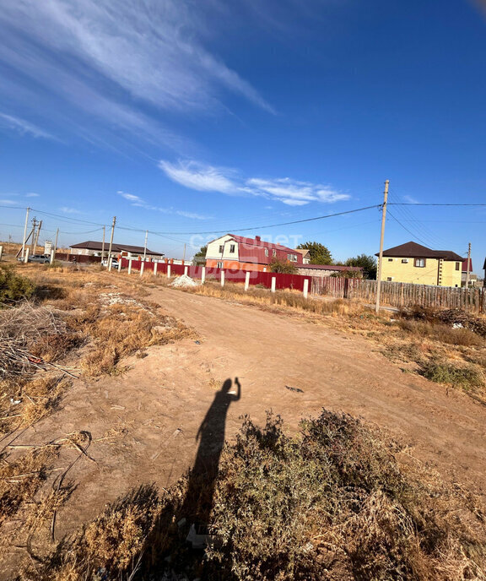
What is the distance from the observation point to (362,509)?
2.18 m

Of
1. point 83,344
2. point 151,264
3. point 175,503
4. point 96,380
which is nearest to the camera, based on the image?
point 175,503

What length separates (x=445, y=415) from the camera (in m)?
4.03

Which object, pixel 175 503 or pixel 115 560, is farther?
pixel 175 503

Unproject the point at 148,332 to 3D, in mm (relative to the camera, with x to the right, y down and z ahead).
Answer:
(-2486, 1094, 7133)

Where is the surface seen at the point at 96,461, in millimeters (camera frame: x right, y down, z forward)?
(-1496, 1746, 2783)

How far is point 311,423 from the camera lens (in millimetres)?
3555

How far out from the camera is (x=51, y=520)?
2084 mm

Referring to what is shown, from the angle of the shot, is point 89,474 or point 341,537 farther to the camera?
point 89,474

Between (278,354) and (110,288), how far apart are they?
12746mm

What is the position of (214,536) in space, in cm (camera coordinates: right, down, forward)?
(-21, 184, 203)

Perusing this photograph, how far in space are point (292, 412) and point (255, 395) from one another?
758 millimetres

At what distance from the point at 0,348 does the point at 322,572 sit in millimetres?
5625

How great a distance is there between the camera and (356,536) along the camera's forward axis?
6.68ft

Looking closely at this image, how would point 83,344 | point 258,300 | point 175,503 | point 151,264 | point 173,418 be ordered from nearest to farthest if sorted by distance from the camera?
point 175,503 → point 173,418 → point 83,344 → point 258,300 → point 151,264

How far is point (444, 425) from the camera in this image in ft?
12.4

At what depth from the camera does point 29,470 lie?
8.39ft

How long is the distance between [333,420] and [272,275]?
73.6 ft

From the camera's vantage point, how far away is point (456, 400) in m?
4.58

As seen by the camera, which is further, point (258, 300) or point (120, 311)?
point (258, 300)

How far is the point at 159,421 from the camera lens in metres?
3.62

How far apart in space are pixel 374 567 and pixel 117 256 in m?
67.9

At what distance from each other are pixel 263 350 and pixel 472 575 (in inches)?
206
